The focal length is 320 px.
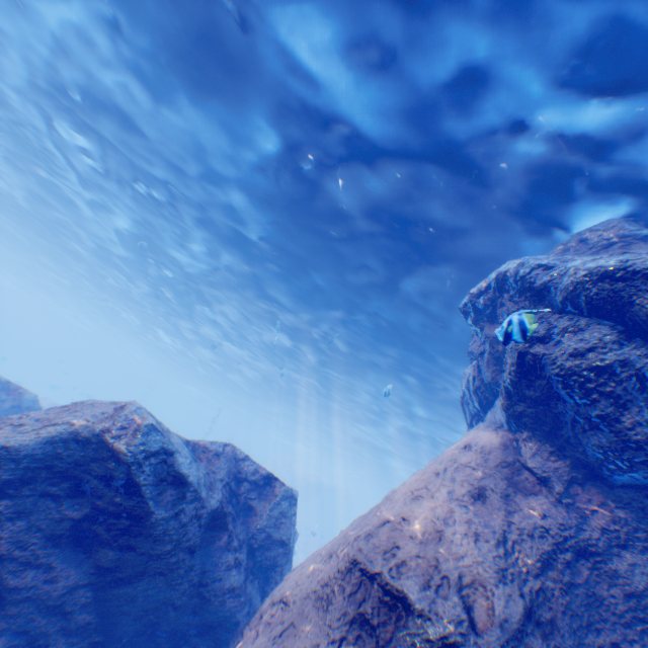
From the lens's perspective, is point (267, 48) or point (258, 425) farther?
point (258, 425)

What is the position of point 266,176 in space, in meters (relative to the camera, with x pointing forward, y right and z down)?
(10.16, -1.79, -4.62)

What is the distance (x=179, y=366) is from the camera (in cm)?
4706

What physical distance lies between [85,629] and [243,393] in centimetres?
3733

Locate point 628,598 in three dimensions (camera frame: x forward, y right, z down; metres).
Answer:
(4.43, 4.16, 3.76)

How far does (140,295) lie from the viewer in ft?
88.6

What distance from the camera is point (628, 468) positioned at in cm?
462

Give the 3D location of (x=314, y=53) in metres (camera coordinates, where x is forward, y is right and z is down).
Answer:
(6.80, -0.20, -5.69)

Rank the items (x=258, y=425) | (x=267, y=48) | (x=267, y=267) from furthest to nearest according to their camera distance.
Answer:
(x=258, y=425), (x=267, y=267), (x=267, y=48)

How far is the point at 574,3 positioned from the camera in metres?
4.75

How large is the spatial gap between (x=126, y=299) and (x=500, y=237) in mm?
31742

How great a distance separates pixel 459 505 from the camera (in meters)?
5.12

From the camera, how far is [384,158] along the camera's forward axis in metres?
7.96

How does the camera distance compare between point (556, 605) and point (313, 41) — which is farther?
point (313, 41)

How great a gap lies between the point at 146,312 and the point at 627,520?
3382cm

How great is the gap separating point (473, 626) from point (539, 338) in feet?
13.2

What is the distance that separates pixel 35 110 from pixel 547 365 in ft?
62.8

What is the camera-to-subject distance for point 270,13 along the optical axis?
6.59 m

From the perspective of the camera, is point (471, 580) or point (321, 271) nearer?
point (471, 580)

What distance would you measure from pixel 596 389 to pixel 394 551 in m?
3.69

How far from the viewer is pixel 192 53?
26.2 feet

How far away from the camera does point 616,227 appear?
21.1 feet

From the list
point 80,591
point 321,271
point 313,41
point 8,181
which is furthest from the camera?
point 8,181
